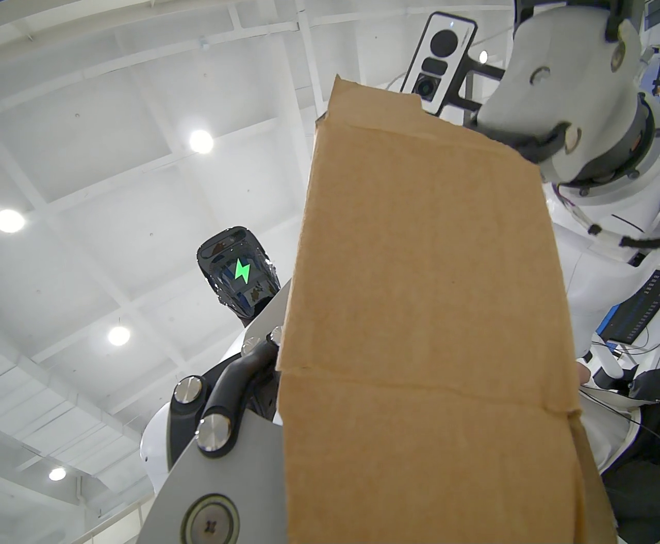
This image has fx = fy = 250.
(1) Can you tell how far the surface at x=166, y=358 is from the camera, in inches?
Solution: Roughly 138.3 inches
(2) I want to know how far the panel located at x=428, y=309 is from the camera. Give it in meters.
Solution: Roughly 0.064 meters
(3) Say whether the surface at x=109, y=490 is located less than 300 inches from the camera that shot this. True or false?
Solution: True
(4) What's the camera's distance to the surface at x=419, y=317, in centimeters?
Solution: Roughly 6.3 centimeters
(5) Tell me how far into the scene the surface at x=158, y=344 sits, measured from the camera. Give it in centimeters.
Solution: Roughly 335.2 centimeters
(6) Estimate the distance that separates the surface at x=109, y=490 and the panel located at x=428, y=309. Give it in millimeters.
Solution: Roughly 6988 millimeters
